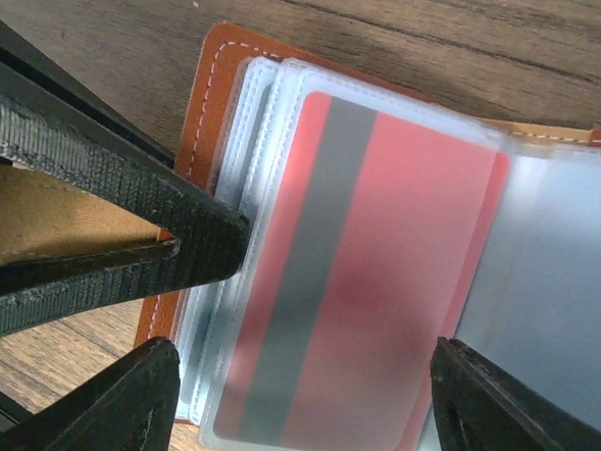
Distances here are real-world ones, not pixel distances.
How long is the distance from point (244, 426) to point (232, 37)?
0.300 ft

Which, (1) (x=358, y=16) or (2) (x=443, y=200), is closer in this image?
(2) (x=443, y=200)

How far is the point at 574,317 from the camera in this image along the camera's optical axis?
0.09 metres

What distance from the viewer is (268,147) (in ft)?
0.29

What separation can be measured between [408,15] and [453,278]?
0.08m

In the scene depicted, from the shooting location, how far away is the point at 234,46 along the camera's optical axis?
9.0 centimetres

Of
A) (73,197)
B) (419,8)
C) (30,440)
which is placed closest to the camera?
(30,440)

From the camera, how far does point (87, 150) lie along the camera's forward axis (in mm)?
69

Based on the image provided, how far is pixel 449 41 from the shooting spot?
0.366ft

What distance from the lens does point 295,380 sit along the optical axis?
0.314 ft

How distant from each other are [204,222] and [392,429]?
0.229 feet

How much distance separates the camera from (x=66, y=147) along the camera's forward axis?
6.7cm

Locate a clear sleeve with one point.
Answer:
(281, 87)

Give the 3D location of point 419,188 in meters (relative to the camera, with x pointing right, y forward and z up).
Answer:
(0.028, 0.093, 0.009)

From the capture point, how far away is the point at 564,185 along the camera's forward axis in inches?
3.72

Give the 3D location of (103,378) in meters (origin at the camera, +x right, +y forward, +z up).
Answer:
(-0.036, 0.071, -0.028)

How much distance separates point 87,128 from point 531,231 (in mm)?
100

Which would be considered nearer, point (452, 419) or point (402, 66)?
point (452, 419)

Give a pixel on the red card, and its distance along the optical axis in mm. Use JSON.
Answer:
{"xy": [372, 281], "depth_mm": 94}
